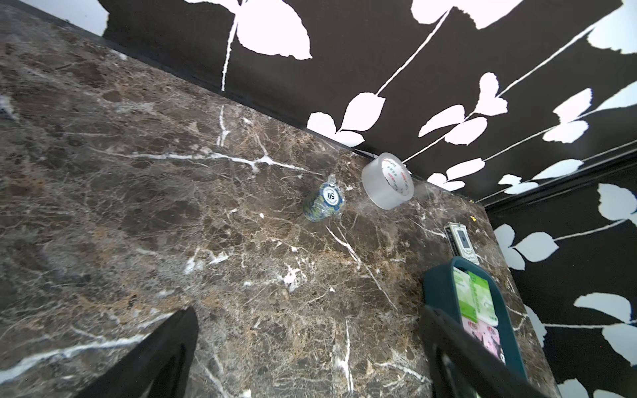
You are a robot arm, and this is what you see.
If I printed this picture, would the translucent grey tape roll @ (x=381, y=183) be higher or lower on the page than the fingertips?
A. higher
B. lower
A
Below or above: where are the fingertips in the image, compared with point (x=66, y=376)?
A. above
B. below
A
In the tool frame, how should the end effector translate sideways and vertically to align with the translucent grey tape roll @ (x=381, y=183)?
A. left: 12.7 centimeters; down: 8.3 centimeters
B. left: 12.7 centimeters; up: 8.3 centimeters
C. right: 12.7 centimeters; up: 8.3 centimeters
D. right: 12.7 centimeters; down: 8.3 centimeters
D
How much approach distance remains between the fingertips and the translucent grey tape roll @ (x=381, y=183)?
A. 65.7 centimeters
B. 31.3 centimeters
B
